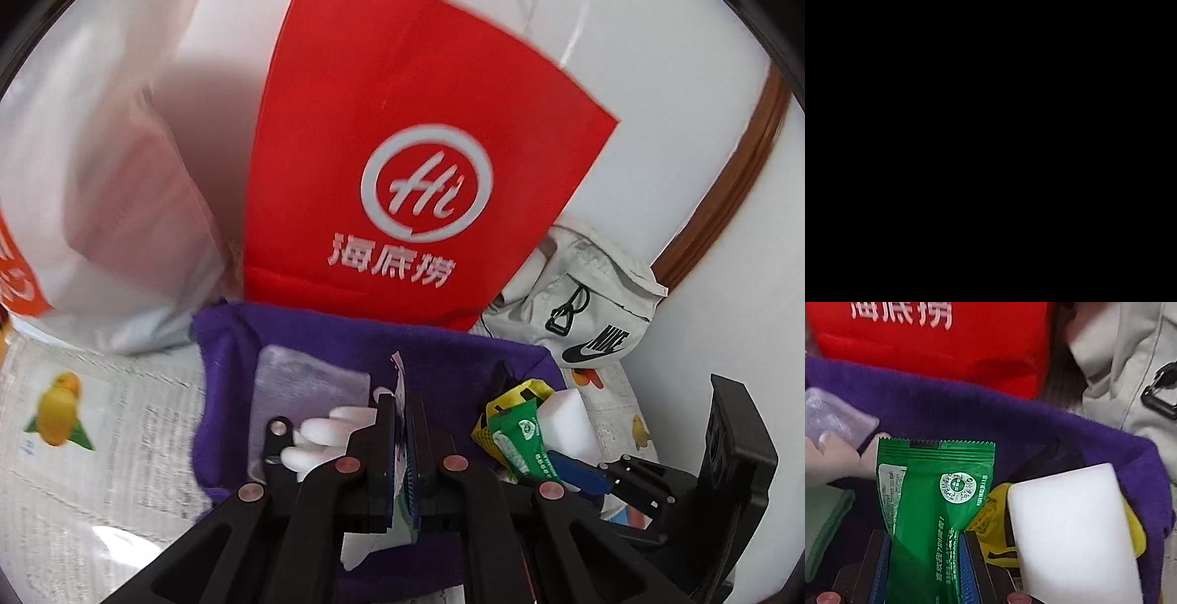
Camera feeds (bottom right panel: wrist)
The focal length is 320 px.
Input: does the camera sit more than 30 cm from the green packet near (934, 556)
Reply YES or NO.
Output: NO
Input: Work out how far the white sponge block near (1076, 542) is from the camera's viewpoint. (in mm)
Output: I'd say 124 mm.
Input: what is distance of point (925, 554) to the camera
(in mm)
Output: Depth: 113 mm.
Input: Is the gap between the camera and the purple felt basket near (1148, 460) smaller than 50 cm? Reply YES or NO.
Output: YES
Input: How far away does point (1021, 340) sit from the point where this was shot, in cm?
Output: 21.4 cm or so.
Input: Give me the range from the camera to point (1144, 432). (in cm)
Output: 22.2 cm.
